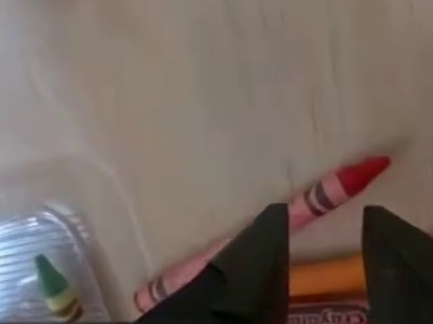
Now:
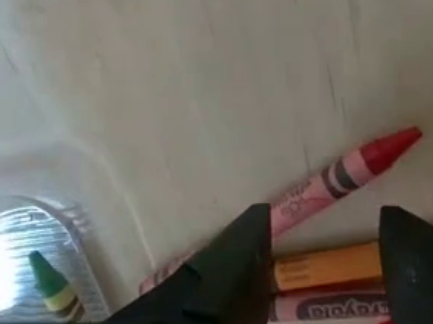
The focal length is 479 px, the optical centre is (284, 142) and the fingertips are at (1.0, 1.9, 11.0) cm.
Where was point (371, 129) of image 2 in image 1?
[347, 156]
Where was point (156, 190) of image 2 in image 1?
[157, 202]
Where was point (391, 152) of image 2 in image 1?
[363, 177]
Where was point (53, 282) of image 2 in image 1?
[55, 284]
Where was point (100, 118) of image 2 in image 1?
[111, 136]
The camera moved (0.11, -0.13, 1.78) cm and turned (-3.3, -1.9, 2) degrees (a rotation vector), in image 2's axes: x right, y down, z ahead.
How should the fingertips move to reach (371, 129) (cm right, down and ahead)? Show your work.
Match in image 1: (347, 156)
Lens distortion: small
With the camera's turn undone = (347, 156) rotated by (3.3, 1.9, -2) degrees = (363, 126)
Parallax in x = 363 - 371 = -8 px, too small to triangulate
Depth by eye ~ 11.5 cm
Right of the camera = (x - centre x) * depth / focal length = (371 - 284) * 11.5 / 479 = 2.1 cm
Down from the camera = (y - centre y) * depth / focal length = (129 - 142) * 11.5 / 479 = -0.3 cm
From the fingertips = (right, down, depth) - fingertips = (2.1, -0.3, 11.5) - (1.0, 1.9, 11.0) = (1.1, -2.2, 0.5) cm
Is that point where the fingertips would close? no
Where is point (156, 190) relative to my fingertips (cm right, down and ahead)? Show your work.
Match in image 1: (157, 202)
Lens distortion: small
With the camera's turn undone = (157, 202) rotated by (3.3, 1.9, -2) degrees = (176, 178)
Parallax in x = 176 - 156 = 20 px
Pixels from centre = 176 - 284 = -108 px
Depth = (focal length * move right - pixels from centre * move ahead) / parallax = (479 * 0.11 - (-108) * 1.78) / 20 = (52.69 - (-192.24)) / 20 = 244.93 / 20 = 12.2 cm
Right of the camera = (x - centre x) * depth / focal length = (156 - 284) * 12.2 / 479 = -3.3 cm
Down from the camera = (y - centre y) * depth / focal length = (190 - 142) * 12.2 / 479 = 1.2 cm
From the fingertips = (right, down, depth) - fingertips = (-3.3, 1.2, 12.2) - (1.0, 1.9, 11.0) = (-4.3, -0.7, 1.2) cm
Is that point where the fingertips would close? maybe
